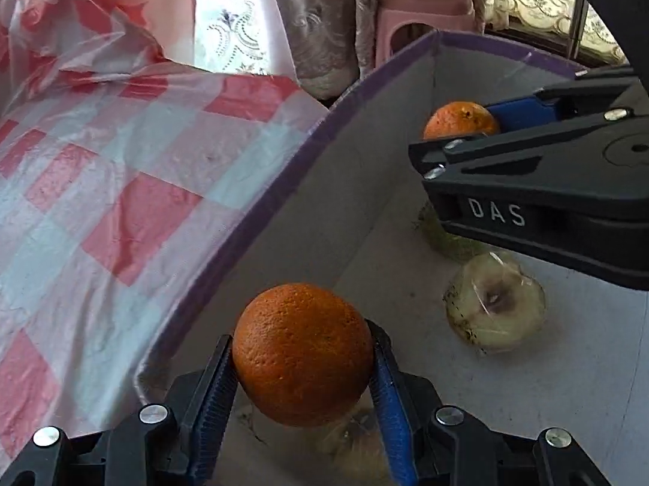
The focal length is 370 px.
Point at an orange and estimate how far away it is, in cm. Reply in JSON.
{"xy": [301, 342], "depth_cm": 9.7}
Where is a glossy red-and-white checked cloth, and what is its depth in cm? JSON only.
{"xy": [27, 223], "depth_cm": 19.9}
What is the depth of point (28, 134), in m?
0.28
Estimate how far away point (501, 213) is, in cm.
7.4
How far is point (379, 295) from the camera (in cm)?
25.0
